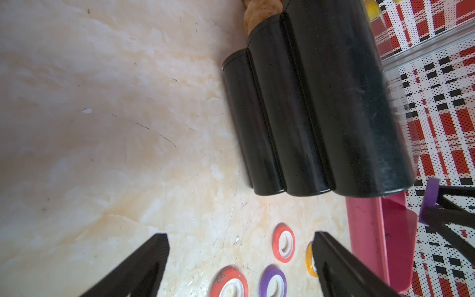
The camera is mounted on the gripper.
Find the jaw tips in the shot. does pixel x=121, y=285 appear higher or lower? In the shot, pixel x=121, y=285 appears lower than the jaw tips.
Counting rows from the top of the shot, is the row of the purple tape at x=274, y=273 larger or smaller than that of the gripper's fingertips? The row number is larger for the purple tape at x=274, y=273.
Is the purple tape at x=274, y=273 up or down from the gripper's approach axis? Move down.
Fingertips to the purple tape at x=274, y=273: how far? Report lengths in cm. I'd put it at 21.5 cm.
